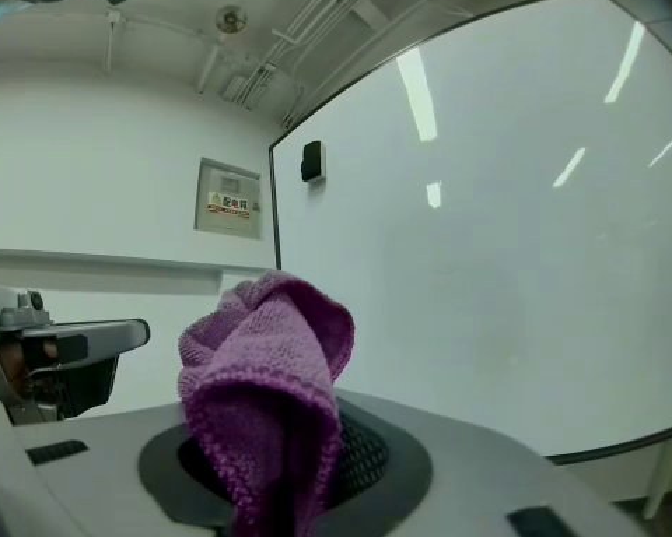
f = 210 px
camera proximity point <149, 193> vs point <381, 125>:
point <381, 125>
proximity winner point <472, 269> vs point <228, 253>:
point <472, 269>
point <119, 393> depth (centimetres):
59.3
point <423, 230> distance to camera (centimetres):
37.5
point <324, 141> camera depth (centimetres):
53.9
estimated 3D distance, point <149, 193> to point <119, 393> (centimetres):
110.2
